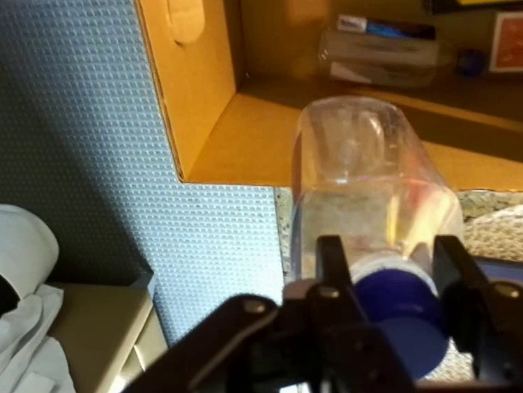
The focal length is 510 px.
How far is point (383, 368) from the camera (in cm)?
9.2
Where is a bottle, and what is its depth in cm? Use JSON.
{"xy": [375, 199], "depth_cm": 18.4}
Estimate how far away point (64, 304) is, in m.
2.015
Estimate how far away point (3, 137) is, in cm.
176.9
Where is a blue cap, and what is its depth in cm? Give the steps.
Pixel: (397, 298)
Edge pixels: (375, 271), (442, 359)
Size in the image = √((442 - 375)² + (359 - 271)²) = 111 px
Actual size ≈ 3.1 cm
Depth = focal length · actual size / size in the image = 510 · 3.1 / 111 = 14.2 cm
